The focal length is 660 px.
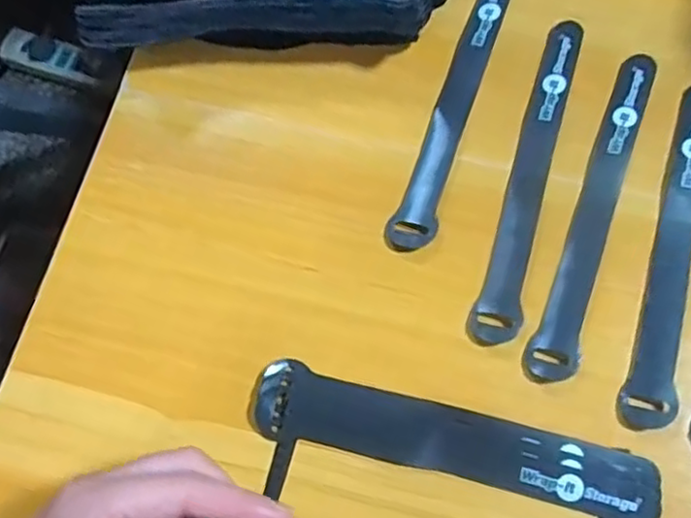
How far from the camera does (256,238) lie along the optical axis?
0.378 metres

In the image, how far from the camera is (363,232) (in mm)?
374

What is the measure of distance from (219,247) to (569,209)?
198 millimetres

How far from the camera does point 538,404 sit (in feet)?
1.078

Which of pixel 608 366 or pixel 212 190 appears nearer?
pixel 608 366

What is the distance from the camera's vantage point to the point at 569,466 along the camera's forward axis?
314 millimetres

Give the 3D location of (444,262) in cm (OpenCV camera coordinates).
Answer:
(5.4, 0.2, 36.2)

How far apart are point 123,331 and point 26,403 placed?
0.200ft

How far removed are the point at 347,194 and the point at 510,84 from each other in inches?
4.74

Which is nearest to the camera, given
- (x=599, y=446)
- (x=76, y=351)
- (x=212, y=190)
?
(x=599, y=446)

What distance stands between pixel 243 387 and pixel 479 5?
27.9 cm

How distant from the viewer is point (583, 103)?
1.289 feet

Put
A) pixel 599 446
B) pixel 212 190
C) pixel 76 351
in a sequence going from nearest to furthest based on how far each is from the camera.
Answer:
1. pixel 599 446
2. pixel 76 351
3. pixel 212 190

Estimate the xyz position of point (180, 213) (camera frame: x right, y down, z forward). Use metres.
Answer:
(-0.095, -0.026, 0.386)

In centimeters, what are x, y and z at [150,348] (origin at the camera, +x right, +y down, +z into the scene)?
(-10.4, 4.8, 35.6)

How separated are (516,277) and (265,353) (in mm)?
141

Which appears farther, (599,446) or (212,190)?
(212,190)

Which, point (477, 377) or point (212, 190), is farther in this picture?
point (212, 190)

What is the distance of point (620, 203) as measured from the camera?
0.368 meters

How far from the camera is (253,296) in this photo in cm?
36.5

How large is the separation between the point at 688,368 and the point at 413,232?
16.0 centimetres

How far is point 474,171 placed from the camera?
38.1 cm

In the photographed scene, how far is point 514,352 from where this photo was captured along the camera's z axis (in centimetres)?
34.0
